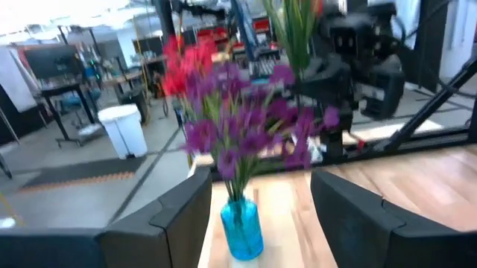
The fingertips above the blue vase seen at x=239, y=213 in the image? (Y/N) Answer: Y.
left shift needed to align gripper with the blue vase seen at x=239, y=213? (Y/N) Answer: Y.
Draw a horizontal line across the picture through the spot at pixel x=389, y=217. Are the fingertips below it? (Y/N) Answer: N.
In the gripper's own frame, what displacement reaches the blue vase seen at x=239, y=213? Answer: 1.3 cm left, 19.2 cm down and 22.4 cm forward.
